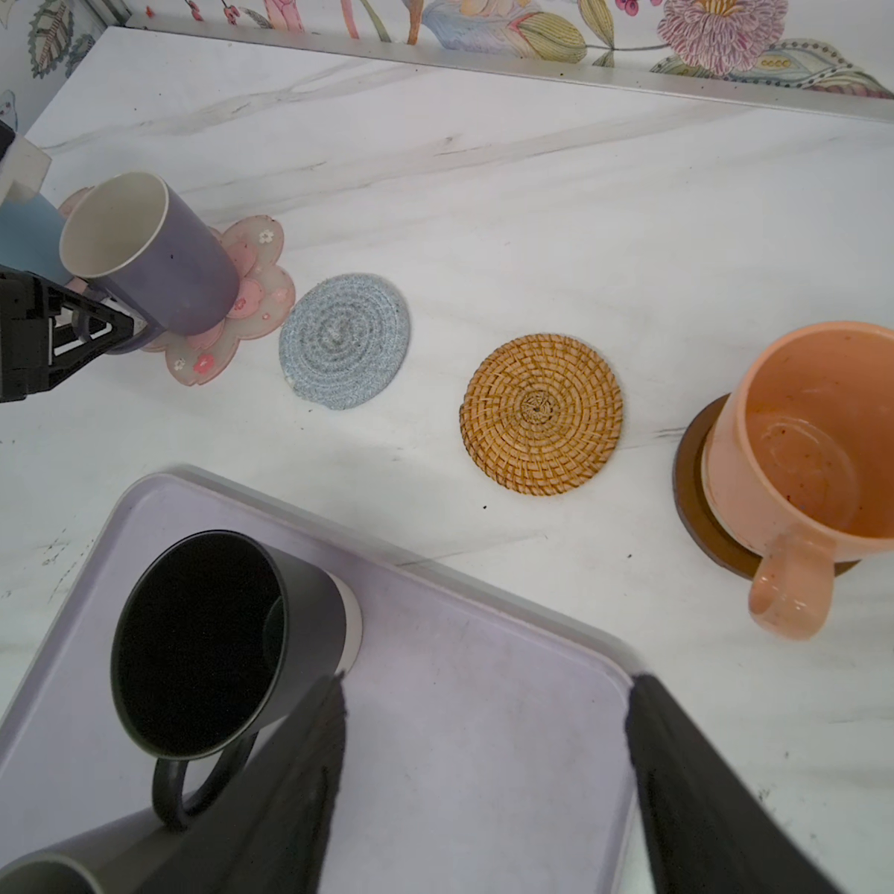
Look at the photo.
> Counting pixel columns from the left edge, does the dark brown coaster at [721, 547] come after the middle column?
Yes
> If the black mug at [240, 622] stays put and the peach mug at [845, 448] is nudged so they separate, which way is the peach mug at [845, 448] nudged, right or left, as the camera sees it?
Right
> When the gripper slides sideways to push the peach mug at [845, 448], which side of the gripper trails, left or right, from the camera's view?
Left
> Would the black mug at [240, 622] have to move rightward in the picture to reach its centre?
Yes
